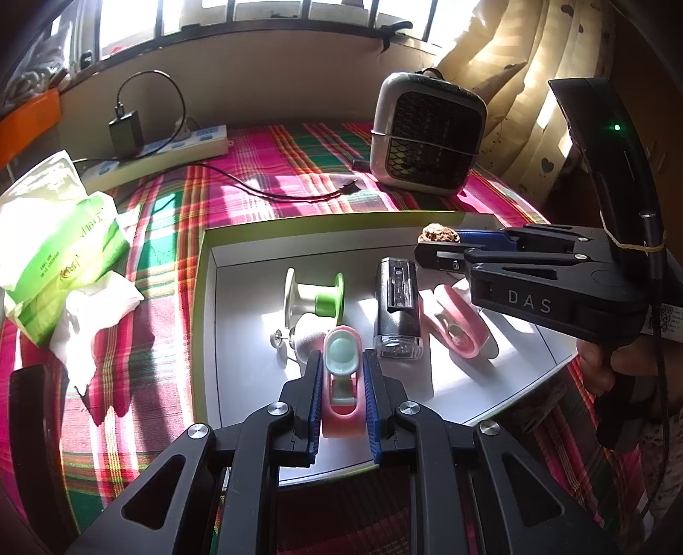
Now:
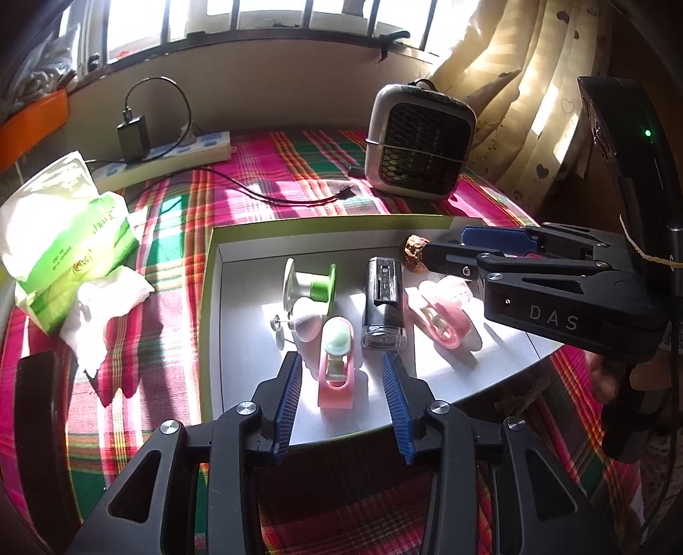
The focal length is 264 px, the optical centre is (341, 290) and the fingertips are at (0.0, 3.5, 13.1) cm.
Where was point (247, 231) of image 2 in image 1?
[243, 232]
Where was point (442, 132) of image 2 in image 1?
[451, 122]
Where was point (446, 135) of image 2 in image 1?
[456, 126]
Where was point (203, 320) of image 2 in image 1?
[196, 331]
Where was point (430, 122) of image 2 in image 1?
[440, 112]
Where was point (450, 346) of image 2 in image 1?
[468, 356]
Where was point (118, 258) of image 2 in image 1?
[107, 262]
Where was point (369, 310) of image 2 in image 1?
[382, 317]
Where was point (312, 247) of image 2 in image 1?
[316, 248]
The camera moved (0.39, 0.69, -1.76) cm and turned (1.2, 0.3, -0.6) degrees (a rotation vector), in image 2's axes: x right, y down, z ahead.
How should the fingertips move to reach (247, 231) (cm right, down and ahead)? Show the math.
In image 1: (243, 232)
Lens distortion: small
Without the rotation = (243, 232) rotated by (-1.2, -0.3, 0.6) degrees = (242, 237)
Disparity in y = 237 - 231 = 6 px, too small to triangulate
Depth ~ 17.5 cm
Right of the camera ~ -6.7 cm
Down from the camera ~ -4.2 cm
Offset = (right, down, depth) - fingertips = (-6.7, -4.2, 17.5) - (0.0, 3.5, 13.1) = (-6.7, -7.7, 4.4) cm
Is that point where the fingertips would close? no
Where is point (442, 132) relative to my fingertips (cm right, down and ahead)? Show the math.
In image 1: (451, 122)
Lens distortion: too large to triangulate
Depth ~ 22.6 cm
Right of the camera ~ 10.6 cm
Down from the camera ~ -16.7 cm
Offset = (right, down, depth) - fingertips = (10.6, -16.7, 22.6) - (0.0, 3.5, 13.1) = (10.6, -20.2, 9.5) cm
Is that point where the fingertips would close? no
